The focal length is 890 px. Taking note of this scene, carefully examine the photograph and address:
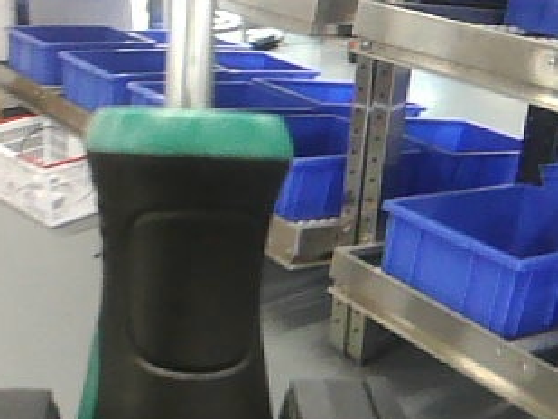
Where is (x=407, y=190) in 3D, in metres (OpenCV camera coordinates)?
(0.326, -0.048, 2.347)

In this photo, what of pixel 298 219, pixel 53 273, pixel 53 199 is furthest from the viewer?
pixel 53 199

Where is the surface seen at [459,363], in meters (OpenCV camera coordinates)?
(0.332, 0.287, 1.711)

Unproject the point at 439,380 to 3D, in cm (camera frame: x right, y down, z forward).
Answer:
(37.5, 40.3, 216.7)

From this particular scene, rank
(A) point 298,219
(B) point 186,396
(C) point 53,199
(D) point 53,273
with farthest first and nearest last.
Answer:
1. (C) point 53,199
2. (D) point 53,273
3. (A) point 298,219
4. (B) point 186,396

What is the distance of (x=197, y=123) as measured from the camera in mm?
103

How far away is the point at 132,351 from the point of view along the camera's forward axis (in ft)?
0.349

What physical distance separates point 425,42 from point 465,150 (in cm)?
107.2

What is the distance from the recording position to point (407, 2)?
1812 millimetres

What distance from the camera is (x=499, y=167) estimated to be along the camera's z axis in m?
2.378

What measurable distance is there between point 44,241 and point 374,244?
1.197 metres

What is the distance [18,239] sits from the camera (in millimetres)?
2722

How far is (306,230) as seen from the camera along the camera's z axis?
6.696 feet

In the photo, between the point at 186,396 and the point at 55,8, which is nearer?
the point at 186,396

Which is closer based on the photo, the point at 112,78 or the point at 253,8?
the point at 253,8

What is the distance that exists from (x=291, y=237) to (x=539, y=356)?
61.1 centimetres

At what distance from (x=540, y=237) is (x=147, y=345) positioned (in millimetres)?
2092

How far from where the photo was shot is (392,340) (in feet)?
7.556

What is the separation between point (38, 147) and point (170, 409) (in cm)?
299.9

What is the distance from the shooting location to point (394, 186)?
2017mm

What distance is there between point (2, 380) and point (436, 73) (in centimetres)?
119.0

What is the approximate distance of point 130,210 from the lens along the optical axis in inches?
4.01

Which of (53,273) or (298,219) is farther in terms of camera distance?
(53,273)
